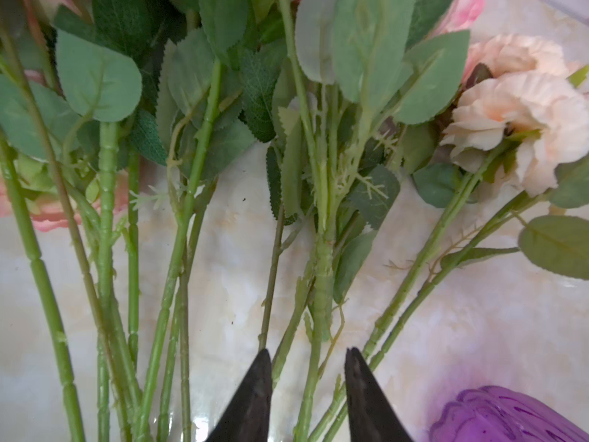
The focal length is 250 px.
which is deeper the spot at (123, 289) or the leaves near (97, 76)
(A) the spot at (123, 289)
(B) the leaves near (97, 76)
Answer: (A) the spot at (123, 289)
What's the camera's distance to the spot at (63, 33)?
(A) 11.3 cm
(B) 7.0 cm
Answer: (A) 11.3 cm
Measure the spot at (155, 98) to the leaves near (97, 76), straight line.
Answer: 2.3 cm.
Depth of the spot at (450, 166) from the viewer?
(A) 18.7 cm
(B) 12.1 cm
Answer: (A) 18.7 cm
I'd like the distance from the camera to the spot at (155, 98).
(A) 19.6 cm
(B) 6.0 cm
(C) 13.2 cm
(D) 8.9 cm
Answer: (C) 13.2 cm
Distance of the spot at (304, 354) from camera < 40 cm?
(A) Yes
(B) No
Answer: (A) Yes
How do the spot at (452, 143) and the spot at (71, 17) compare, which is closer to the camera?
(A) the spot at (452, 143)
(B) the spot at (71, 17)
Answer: (B) the spot at (71, 17)
